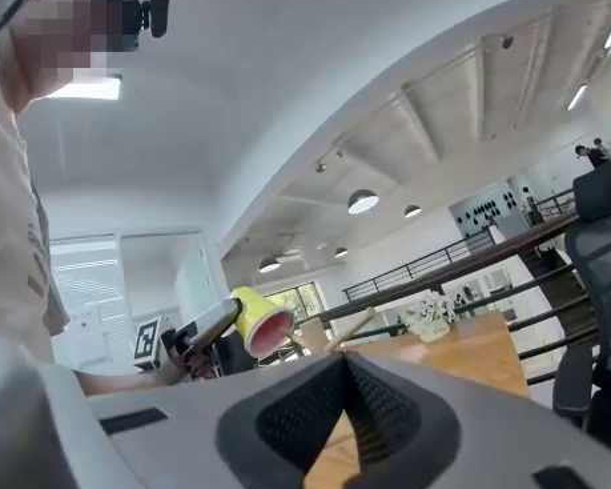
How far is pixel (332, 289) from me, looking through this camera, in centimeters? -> about 733.1 centimeters
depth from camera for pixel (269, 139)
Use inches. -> about 68.5 inches
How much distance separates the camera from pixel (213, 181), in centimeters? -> about 268.0 centimeters
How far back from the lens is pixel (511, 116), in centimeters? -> about 298.6 centimeters
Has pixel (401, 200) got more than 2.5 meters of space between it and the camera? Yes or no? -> yes
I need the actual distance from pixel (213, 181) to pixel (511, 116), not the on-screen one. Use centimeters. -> about 692.3 centimeters
